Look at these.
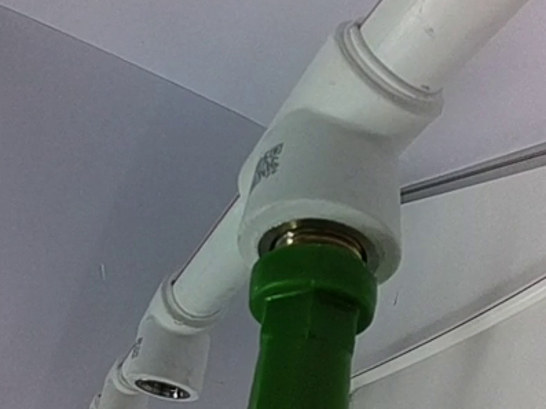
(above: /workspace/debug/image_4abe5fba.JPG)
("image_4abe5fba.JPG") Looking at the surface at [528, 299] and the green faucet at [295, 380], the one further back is the surface at [528, 299].
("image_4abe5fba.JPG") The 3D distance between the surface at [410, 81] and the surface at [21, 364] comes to 82.6 centimeters.
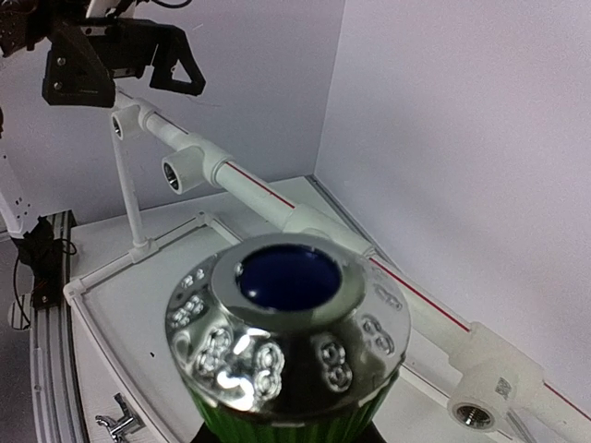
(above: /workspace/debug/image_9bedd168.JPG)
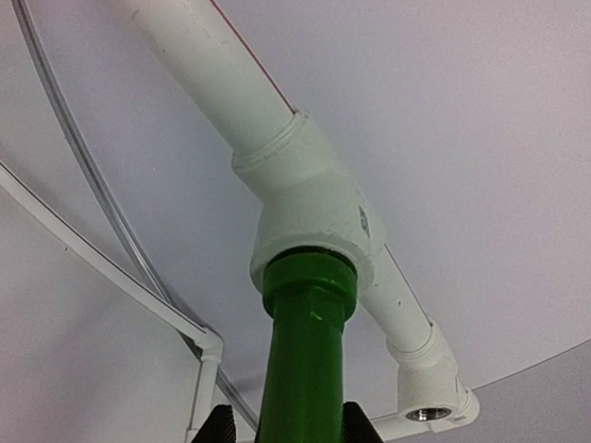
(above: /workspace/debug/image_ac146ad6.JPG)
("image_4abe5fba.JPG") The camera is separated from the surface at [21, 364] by 71.1 centimeters.
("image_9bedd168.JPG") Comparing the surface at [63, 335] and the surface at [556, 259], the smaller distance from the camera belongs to the surface at [556, 259].
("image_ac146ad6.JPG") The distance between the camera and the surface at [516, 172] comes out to 39.7 centimeters.
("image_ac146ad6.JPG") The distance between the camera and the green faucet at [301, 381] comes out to 7.8 centimeters.
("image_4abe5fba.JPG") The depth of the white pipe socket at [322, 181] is 9.8 centimeters.
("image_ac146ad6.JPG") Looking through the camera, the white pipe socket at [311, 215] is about 10.7 centimeters away.
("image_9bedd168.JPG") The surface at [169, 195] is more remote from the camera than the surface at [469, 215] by 29.0 centimeters.
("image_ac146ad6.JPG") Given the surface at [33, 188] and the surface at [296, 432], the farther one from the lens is the surface at [33, 188].
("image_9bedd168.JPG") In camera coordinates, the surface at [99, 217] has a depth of 76.8 centimeters.
